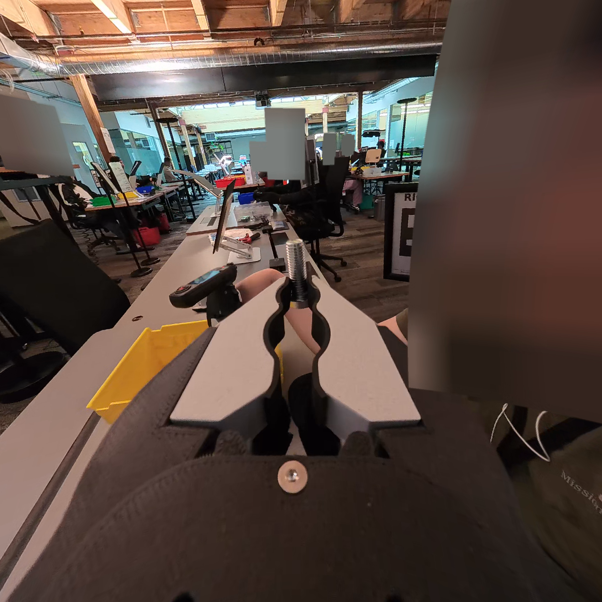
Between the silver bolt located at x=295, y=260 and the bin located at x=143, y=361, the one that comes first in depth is the silver bolt.
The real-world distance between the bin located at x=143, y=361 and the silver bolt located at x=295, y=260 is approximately 0.536 meters.
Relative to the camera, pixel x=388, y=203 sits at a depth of 0.743 meters.
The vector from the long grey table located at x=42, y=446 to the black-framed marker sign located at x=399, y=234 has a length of 0.948 meters.
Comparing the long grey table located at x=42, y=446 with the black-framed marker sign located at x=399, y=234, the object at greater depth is the black-framed marker sign.
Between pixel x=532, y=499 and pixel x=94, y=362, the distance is 0.869 meters.
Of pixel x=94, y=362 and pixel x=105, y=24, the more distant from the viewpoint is pixel x=105, y=24.
